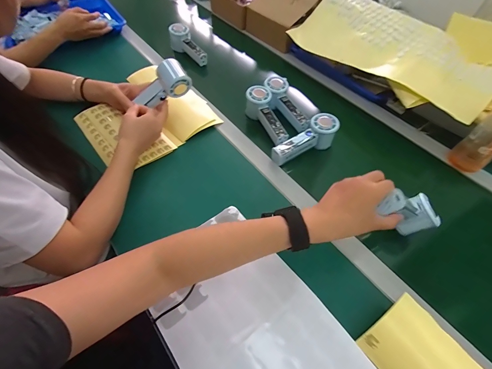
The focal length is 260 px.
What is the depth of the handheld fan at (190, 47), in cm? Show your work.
Endpoints: (171, 24), (201, 66)
True span ≈ 15.2 cm
Span in the image = √((201 - 171)² + (66 - 24)²) = 52 px
Distance = focal length · true span / span in the image = 260 · 15.2 / 52 = 76.0 cm
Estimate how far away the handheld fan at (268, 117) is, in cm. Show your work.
Endpoints: (251, 86), (275, 145)
True span ≈ 14.6 cm
Span in the image = √((275 - 251)² + (145 - 86)²) = 64 px
Distance = focal length · true span / span in the image = 260 · 14.6 / 64 = 59.3 cm
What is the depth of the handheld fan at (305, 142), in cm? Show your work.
Endpoints: (278, 165), (337, 118)
True span ≈ 16.3 cm
Span in the image = √((337 - 278)² + (165 - 118)²) = 75 px
Distance = focal length · true span / span in the image = 260 · 16.3 / 75 = 56.5 cm
